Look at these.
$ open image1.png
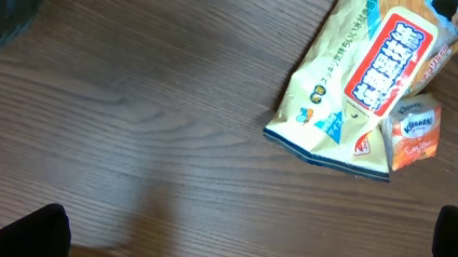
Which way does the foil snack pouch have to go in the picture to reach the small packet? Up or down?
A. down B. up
A
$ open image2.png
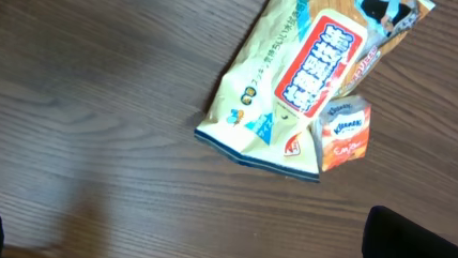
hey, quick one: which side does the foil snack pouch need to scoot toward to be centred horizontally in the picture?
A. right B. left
B
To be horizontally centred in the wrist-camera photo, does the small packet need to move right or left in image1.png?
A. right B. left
B
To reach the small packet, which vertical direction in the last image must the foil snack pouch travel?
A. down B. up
A
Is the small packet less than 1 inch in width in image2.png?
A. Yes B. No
B
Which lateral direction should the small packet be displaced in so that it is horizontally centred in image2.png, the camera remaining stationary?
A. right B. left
B
